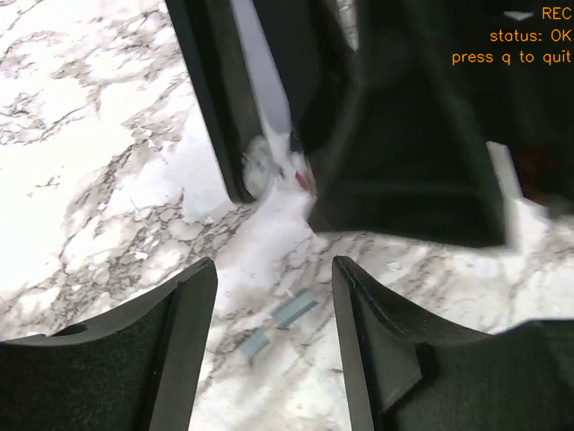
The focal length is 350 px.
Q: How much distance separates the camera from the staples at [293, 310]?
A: 26.3 centimetres
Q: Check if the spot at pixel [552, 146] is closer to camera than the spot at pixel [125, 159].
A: yep
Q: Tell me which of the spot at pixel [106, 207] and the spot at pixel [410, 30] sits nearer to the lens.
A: the spot at pixel [410, 30]
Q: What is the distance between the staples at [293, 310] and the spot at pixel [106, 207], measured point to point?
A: 15.9 centimetres
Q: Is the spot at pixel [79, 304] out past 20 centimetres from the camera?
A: yep
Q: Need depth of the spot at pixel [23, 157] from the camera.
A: 26.0 centimetres
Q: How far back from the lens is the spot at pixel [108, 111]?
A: 27.2 centimetres
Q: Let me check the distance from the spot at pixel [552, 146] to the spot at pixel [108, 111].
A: 28.7 centimetres
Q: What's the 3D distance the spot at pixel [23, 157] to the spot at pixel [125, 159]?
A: 7.3 centimetres
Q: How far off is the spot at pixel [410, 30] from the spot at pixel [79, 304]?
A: 26.7 centimetres
